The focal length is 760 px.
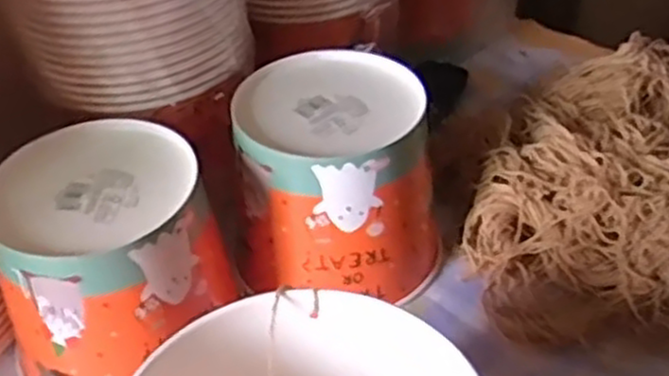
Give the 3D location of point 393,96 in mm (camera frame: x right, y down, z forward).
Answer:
(40, -63, 525)

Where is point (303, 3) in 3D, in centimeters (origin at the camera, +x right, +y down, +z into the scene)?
(-2.5, -14.6, 59.7)

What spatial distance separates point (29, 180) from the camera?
47.1cm

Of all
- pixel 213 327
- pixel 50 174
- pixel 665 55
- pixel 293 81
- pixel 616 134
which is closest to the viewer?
pixel 213 327

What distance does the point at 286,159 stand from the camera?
1.558 feet

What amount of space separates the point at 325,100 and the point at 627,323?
254mm

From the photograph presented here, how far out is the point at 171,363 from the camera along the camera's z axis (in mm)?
353

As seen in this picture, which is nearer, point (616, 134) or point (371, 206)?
point (371, 206)

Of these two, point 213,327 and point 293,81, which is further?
point 293,81

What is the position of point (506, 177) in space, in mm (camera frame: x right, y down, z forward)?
(128, -8, 573)

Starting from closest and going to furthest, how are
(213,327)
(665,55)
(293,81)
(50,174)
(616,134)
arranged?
(213,327) → (50,174) → (293,81) → (616,134) → (665,55)

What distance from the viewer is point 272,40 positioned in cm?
64.6

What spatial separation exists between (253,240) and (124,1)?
0.605ft

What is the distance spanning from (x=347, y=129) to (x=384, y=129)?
1.06 inches

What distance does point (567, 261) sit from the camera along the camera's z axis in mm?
547

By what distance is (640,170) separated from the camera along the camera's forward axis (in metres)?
0.563

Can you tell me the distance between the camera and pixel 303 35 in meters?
0.643

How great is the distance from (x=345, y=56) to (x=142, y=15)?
6.12 inches

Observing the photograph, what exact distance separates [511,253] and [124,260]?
0.284 meters

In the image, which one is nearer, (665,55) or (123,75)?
(123,75)

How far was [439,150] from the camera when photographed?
2.193 feet

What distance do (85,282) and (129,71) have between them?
0.152m

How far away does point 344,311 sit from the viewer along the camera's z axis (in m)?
0.381
